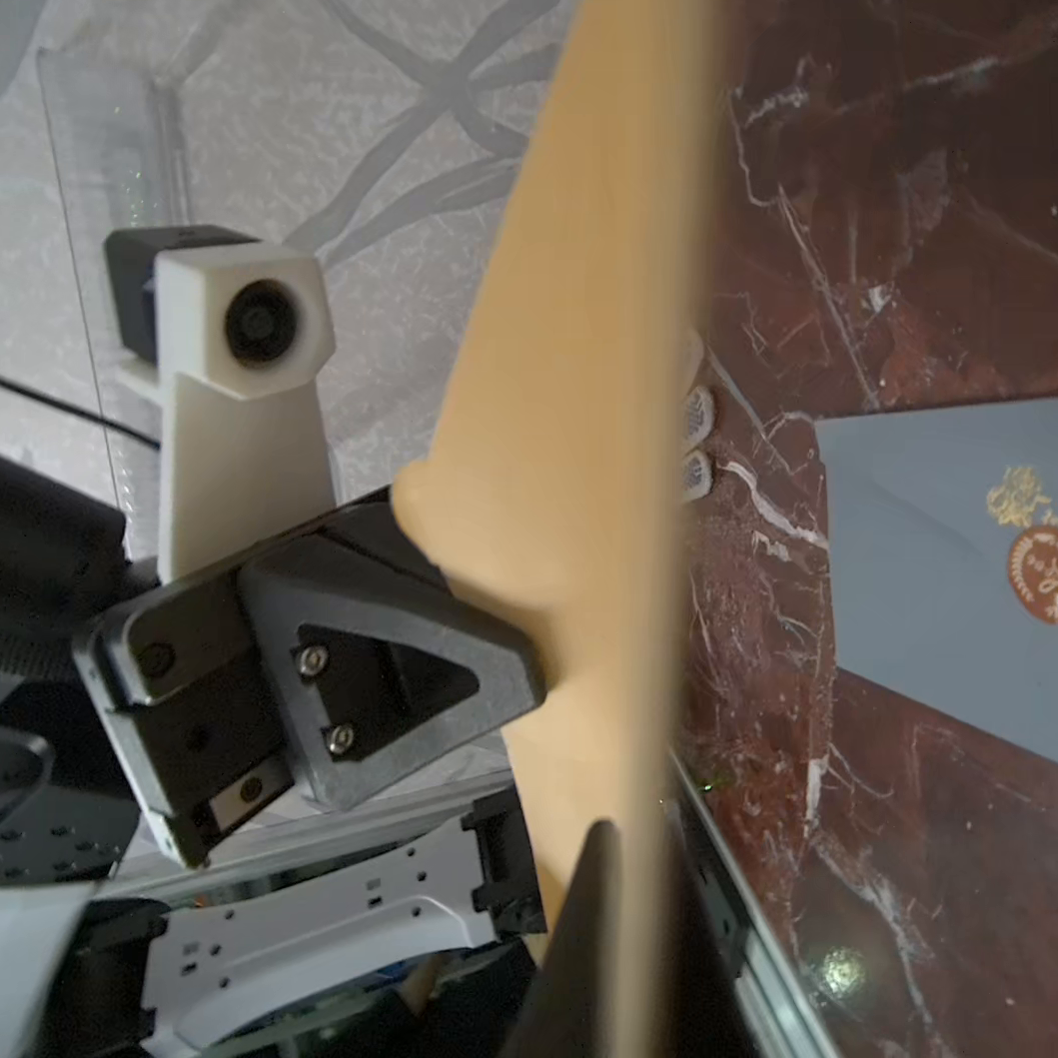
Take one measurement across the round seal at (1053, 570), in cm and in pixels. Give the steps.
True size ≈ 2.9 cm
Edge pixels: (1053, 527), (1053, 623)
Size in pixels = 623 − 527 = 96 px
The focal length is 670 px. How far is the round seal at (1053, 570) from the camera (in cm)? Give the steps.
Depth = focal length × true size ÷ size in pixels = 670 × 2.9 ÷ 96 = 20.2 cm
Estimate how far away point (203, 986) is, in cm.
38.4
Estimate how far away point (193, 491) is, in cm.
17.5
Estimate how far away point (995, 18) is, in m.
0.220
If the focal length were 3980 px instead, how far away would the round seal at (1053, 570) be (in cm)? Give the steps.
Depth = focal length × true size ÷ size in pixels = 3980 × 2.9 ÷ 96 = 120.2 cm
